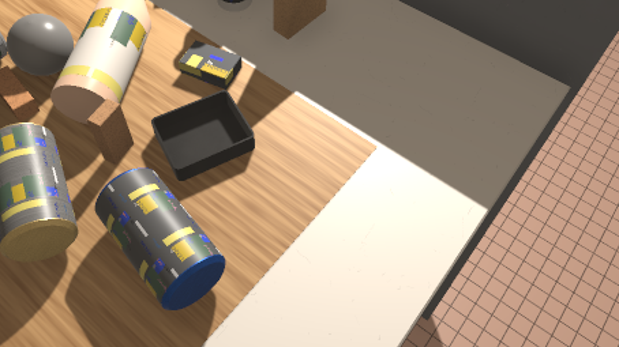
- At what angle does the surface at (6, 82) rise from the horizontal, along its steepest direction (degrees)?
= 0
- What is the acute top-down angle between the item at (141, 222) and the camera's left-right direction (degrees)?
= 49
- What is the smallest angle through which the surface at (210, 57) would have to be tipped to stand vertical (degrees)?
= 90
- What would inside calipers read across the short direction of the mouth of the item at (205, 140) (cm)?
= 6.9
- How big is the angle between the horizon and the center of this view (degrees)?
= 58
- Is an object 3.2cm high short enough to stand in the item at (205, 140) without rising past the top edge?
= no
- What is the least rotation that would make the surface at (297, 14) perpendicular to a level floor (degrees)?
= 0
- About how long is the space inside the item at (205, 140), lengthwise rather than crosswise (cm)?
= 8.6
